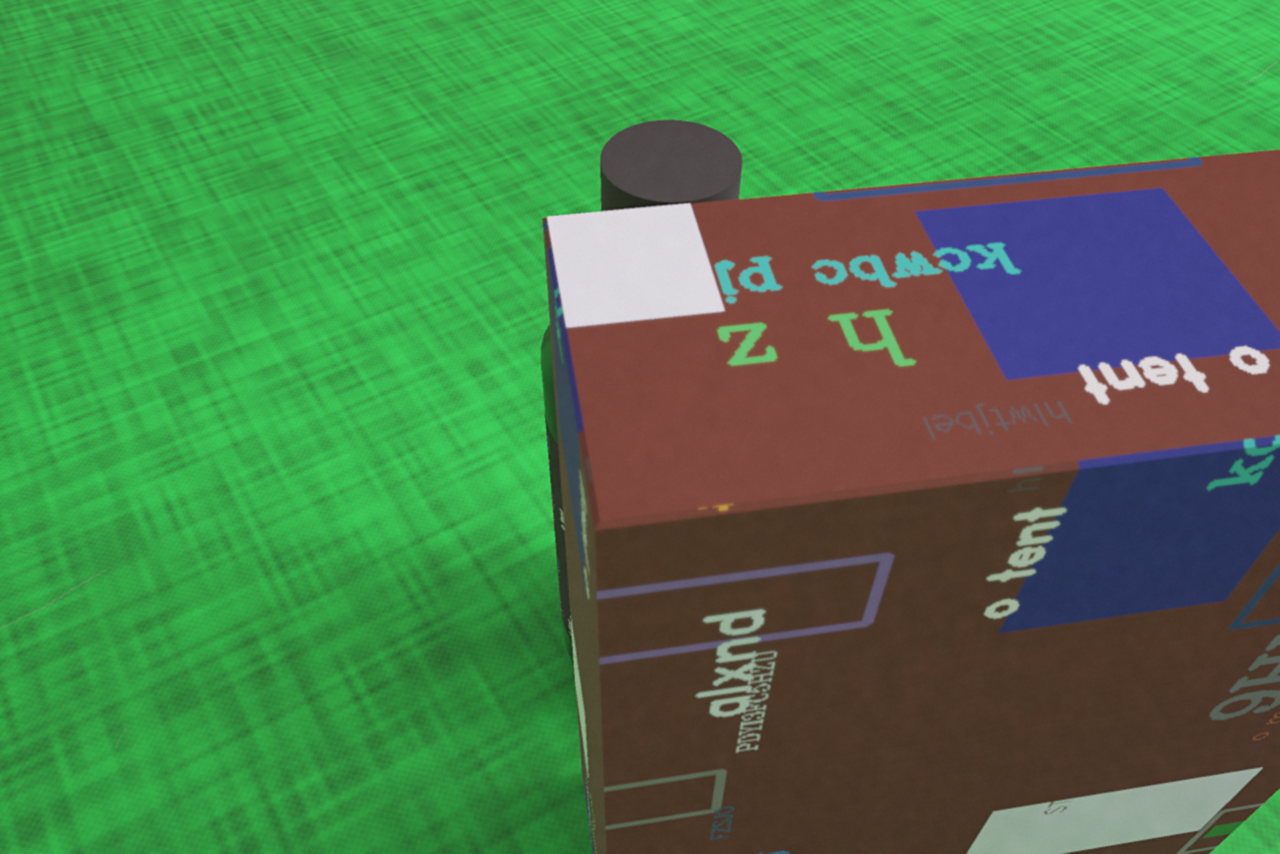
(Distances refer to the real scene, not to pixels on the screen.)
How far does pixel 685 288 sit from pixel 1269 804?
27.8 cm

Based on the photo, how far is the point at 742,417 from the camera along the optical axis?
0.14m

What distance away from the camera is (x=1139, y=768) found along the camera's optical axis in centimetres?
22.4

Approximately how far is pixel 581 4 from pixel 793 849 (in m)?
0.55

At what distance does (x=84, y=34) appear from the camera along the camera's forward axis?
2.037ft

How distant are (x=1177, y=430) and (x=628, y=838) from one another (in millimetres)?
125

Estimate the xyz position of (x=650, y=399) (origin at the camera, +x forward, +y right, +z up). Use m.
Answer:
(0.146, 0.001, 0.004)

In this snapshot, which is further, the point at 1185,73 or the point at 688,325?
the point at 1185,73

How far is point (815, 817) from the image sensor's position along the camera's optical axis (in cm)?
21.5

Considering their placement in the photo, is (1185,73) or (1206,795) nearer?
(1206,795)

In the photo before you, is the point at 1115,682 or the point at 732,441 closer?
the point at 732,441

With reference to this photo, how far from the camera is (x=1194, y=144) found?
55.7cm

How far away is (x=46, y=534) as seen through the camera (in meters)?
0.39

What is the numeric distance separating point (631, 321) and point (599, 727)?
0.228 ft

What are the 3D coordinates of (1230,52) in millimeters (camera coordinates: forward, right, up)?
(620, 340, 215)

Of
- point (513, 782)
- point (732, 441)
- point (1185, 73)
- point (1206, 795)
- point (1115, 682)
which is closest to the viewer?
point (732, 441)

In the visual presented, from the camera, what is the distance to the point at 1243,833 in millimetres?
317

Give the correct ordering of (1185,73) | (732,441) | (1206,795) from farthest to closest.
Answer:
1. (1185,73)
2. (1206,795)
3. (732,441)

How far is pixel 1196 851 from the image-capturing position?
0.28m

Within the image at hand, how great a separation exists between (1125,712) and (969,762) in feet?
0.10

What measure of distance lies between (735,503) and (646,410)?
1.9 cm

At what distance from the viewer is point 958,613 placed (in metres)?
0.16

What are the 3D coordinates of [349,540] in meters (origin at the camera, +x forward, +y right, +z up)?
(0.385, -0.104, -0.041)
